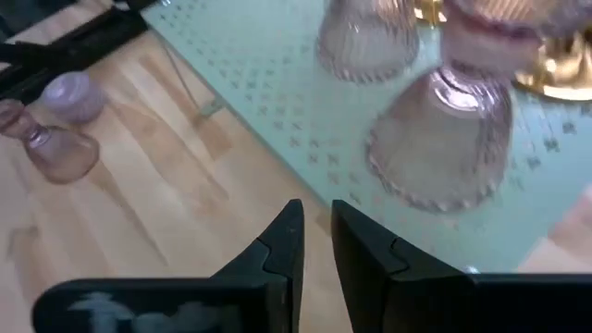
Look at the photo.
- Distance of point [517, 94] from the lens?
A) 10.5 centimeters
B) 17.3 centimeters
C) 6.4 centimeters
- B
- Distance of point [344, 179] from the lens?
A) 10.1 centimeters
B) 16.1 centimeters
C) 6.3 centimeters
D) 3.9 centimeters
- B
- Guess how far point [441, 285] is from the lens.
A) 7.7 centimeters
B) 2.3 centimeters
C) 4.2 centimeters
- C
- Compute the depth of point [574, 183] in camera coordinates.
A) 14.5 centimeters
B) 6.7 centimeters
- A
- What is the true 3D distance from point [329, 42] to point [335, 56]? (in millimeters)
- 10 millimeters
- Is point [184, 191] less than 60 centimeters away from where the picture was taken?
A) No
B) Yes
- B
